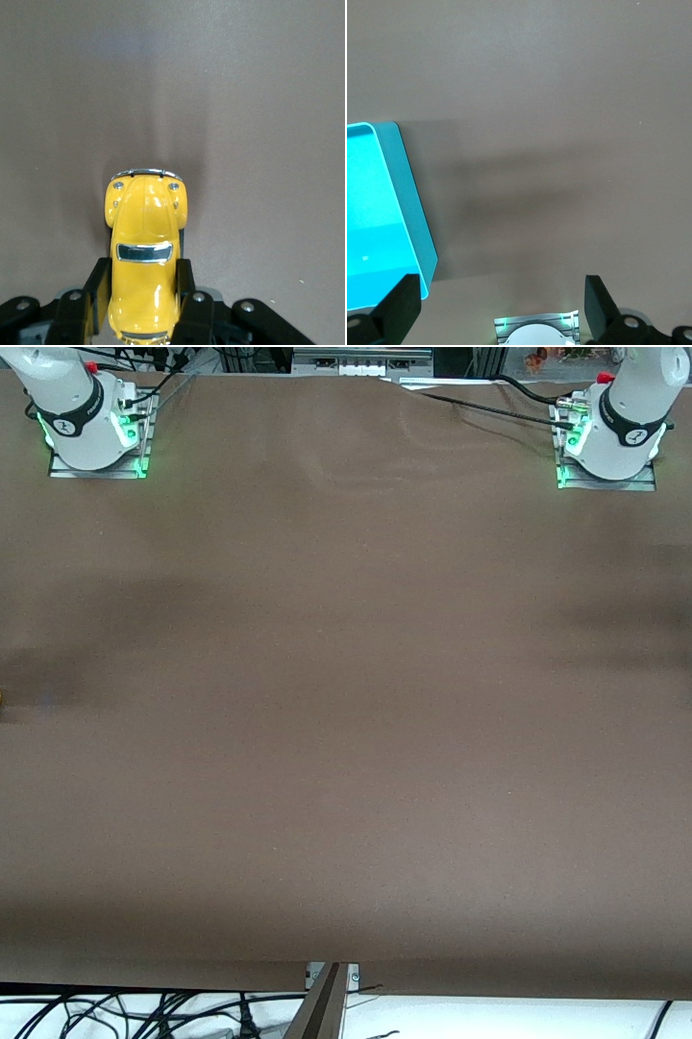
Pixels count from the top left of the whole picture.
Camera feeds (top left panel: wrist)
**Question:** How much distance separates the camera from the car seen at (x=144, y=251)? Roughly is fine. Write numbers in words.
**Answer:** Fourteen centimetres

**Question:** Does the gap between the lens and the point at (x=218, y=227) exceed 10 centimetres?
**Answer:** Yep

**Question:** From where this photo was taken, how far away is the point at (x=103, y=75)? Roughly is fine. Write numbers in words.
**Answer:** Sixteen centimetres

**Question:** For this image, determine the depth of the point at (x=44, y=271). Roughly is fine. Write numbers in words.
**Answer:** Seventeen centimetres

